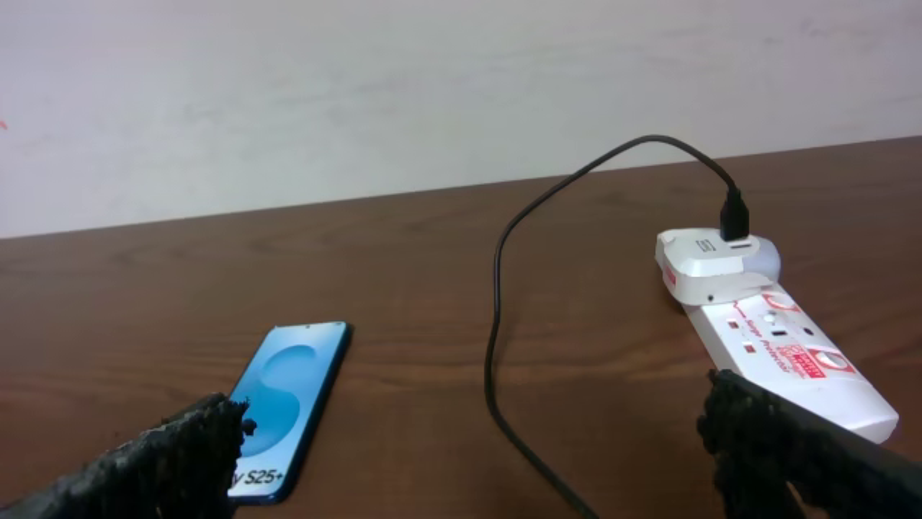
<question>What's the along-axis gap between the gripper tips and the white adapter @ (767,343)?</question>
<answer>It's 164 mm.</answer>
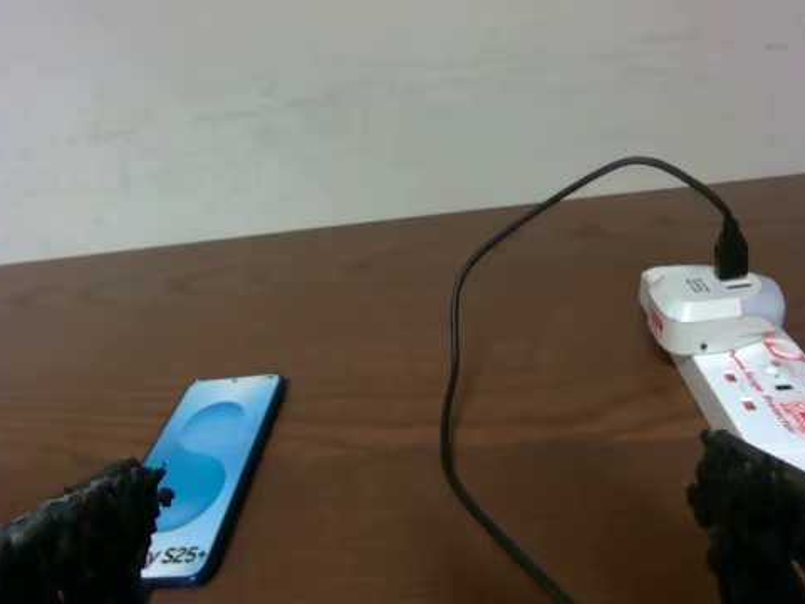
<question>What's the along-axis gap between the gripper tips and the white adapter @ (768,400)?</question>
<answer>It's 164 mm.</answer>
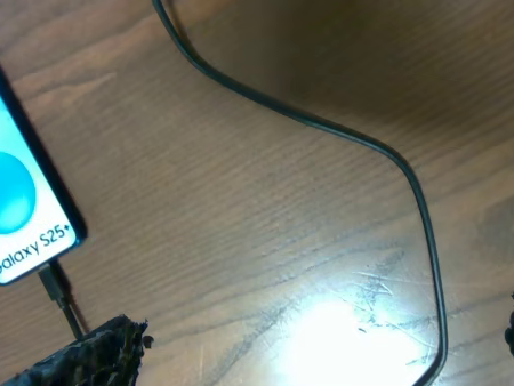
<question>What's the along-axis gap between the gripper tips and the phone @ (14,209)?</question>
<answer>It's 143 mm.</answer>
